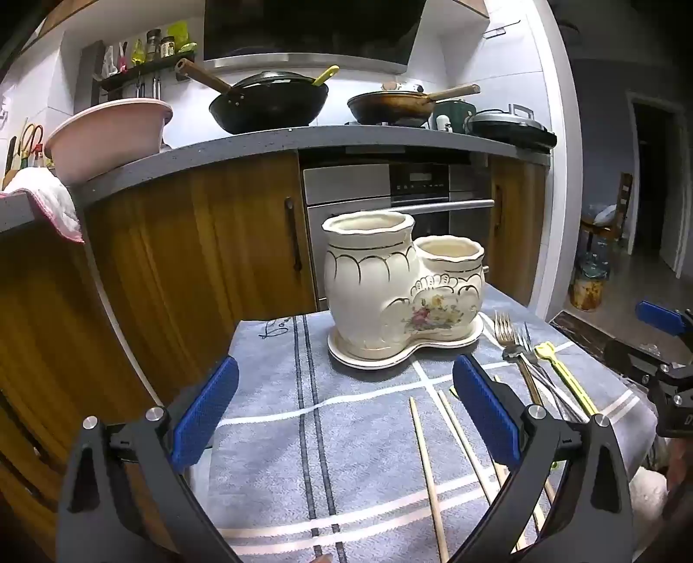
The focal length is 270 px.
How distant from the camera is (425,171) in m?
0.602

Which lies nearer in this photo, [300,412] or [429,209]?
[300,412]

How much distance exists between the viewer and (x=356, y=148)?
55.5 cm

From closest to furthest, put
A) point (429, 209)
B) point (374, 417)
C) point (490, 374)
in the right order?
point (374, 417) → point (490, 374) → point (429, 209)

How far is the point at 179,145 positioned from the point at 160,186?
600mm

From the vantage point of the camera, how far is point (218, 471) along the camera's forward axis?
163 mm

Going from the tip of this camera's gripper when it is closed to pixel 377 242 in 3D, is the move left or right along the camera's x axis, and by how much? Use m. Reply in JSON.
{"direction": "right", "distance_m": 0.028}

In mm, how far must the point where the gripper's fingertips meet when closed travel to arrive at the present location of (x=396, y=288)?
109

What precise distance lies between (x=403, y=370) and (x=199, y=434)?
0.236 meters

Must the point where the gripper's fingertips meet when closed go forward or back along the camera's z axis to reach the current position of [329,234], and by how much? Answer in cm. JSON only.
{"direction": "forward", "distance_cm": 9.5}

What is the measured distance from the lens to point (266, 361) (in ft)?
0.977

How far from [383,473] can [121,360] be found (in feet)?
1.887

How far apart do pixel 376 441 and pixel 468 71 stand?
1.580 metres

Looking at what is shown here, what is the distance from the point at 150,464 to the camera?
4.3 centimetres

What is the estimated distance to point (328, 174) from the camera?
0.513 m

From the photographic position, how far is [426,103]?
71.1 cm

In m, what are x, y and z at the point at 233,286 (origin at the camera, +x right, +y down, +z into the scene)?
(-0.226, 0.005, 0.516)

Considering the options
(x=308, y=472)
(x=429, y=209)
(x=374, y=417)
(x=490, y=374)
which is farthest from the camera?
(x=429, y=209)

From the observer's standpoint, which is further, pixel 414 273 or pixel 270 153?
pixel 270 153

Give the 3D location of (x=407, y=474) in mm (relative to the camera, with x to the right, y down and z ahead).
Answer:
(49, 145, 162)

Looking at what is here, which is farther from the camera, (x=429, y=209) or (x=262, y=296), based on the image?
(x=429, y=209)

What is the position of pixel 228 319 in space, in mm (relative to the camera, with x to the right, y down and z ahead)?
(-247, 77, 534)

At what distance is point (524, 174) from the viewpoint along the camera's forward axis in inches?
30.10

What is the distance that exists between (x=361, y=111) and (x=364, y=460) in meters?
0.957

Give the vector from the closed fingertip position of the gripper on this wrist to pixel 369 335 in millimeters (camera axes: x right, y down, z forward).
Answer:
(25, 13, 116)

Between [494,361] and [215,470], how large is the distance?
30.2cm

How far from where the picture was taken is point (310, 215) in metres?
0.529
